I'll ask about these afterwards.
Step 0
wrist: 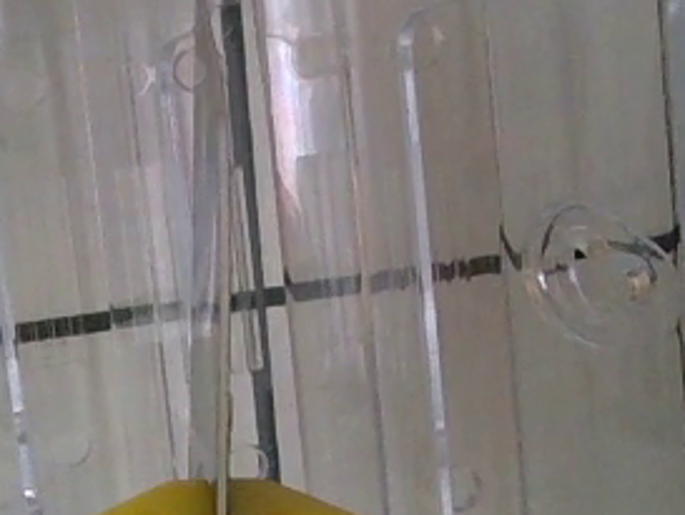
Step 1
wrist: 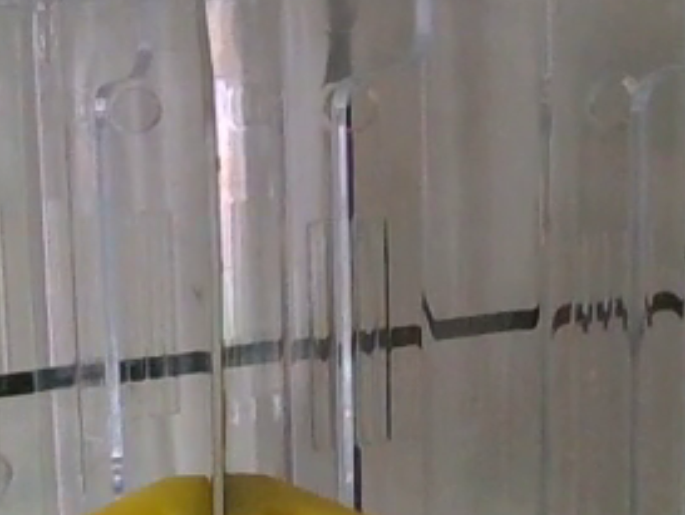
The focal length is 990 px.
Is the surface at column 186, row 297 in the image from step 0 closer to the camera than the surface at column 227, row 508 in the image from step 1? No
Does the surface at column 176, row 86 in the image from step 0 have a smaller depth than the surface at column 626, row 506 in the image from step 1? Yes
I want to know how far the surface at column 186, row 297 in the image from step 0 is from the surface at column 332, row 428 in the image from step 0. 0.042 m
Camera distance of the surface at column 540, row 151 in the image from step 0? 0.219 m
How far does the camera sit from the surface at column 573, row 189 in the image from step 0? 0.223 m
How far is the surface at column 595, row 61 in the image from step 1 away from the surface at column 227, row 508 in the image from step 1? 0.145 m
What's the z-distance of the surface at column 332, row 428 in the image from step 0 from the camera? 0.211 m
